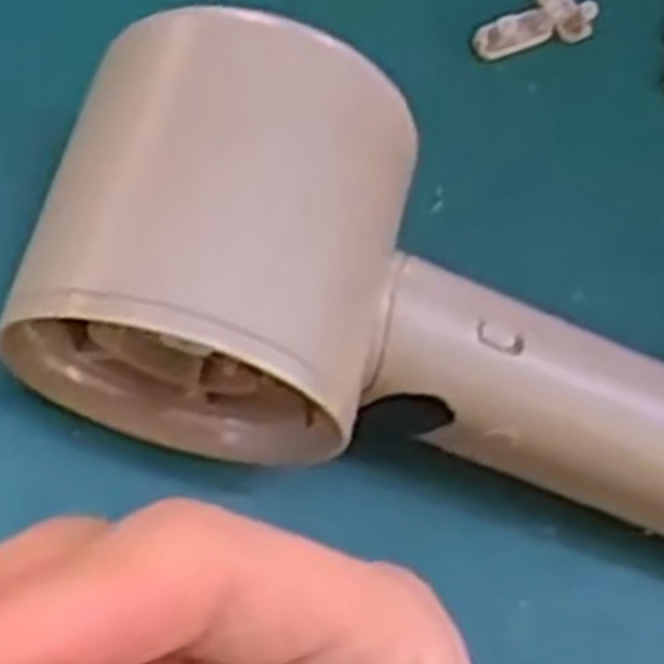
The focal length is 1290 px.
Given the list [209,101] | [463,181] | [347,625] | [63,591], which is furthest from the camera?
[463,181]

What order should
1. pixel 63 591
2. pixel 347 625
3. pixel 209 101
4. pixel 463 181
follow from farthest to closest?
pixel 463 181
pixel 209 101
pixel 347 625
pixel 63 591

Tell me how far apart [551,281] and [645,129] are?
41mm

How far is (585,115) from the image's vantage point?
0.281 metres

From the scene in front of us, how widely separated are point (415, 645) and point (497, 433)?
0.173ft

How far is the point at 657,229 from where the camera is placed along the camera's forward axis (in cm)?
28.3

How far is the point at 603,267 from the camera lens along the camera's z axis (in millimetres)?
276

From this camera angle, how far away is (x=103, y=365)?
0.215m

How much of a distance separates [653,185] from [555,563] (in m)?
0.085

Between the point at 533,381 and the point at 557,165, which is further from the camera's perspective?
the point at 557,165

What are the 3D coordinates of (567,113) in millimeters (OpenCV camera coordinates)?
(49, -46, 280)

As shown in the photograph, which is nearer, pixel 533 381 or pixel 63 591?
pixel 63 591

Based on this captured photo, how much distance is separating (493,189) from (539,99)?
0.075 ft

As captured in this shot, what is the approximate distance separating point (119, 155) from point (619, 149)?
12.4 cm

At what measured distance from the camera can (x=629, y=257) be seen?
280 mm

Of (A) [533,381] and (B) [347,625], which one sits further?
(A) [533,381]

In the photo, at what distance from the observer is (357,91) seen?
21.2 cm

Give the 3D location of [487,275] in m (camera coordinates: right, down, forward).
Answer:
(0.031, -0.011, 0.268)

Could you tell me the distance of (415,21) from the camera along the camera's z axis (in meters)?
0.274

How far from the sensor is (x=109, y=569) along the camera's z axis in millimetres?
146

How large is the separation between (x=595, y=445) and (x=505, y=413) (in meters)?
0.017

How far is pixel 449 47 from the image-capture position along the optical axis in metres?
0.275

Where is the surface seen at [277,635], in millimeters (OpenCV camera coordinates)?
(-7, 38, 165)
